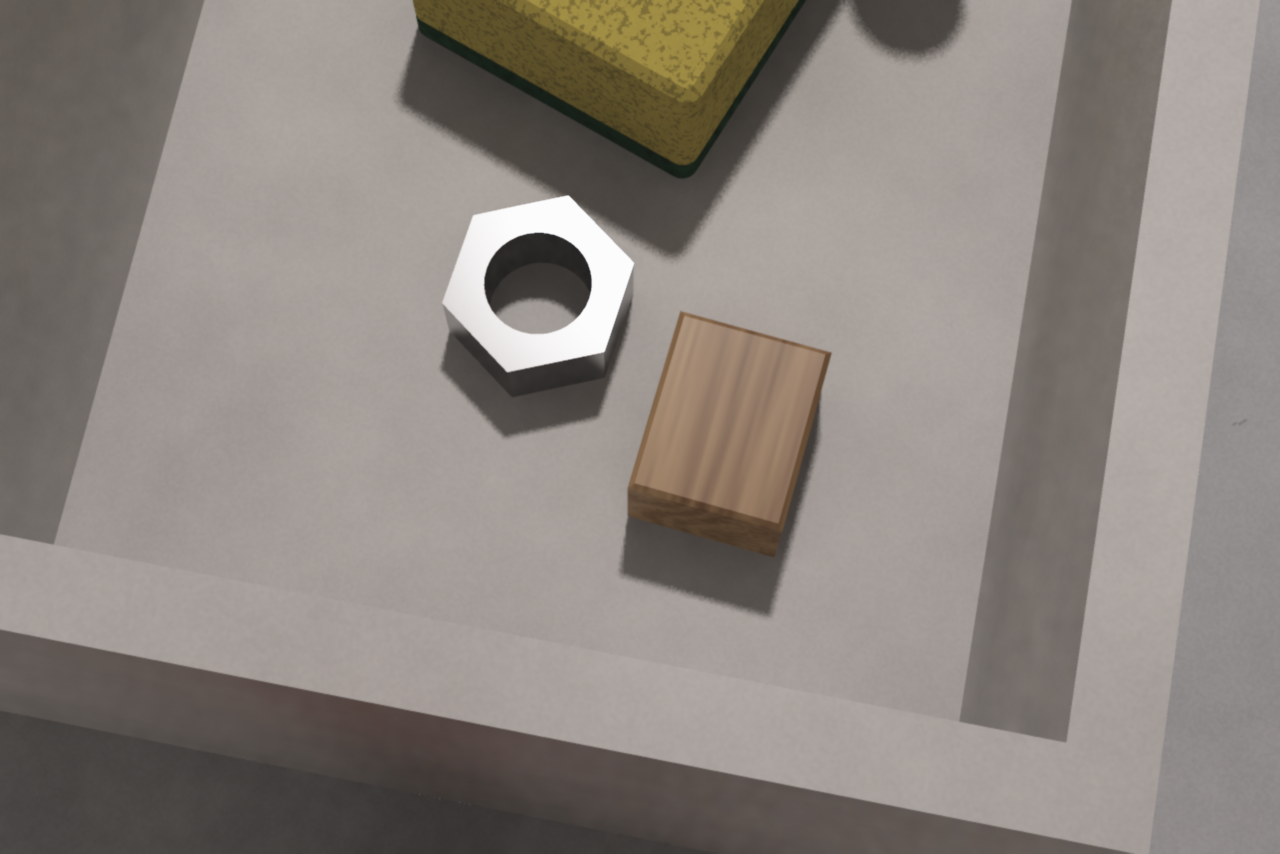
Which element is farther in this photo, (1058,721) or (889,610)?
(889,610)

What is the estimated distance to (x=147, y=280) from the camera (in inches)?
16.84

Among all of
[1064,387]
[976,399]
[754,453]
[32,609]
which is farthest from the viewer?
[976,399]

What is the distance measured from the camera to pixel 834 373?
423mm

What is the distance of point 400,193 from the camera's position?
0.433 meters

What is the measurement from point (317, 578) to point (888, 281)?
0.412 feet

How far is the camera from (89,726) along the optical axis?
0.403m

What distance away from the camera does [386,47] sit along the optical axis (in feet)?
1.449

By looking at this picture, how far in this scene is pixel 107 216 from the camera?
408 mm

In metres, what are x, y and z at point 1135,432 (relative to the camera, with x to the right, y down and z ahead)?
(0.068, 0.001, 0.299)

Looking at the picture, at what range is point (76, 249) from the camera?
0.393m

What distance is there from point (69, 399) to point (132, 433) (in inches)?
0.67

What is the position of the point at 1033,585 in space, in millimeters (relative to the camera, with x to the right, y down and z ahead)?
(62, 25, 344)

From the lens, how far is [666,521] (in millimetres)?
409

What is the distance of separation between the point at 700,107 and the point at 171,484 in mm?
124

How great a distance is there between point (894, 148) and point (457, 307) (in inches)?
3.78

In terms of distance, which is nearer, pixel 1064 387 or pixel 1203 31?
pixel 1203 31

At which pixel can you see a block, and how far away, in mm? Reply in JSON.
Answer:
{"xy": [726, 434], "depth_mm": 395}
